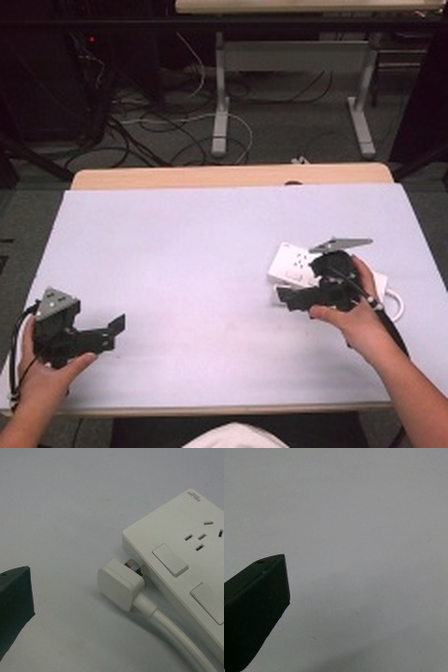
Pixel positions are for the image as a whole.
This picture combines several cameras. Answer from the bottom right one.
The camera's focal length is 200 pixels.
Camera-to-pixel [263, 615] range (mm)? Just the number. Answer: 79
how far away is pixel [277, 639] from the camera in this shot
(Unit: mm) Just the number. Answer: 143
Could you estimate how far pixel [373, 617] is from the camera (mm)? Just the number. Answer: 150
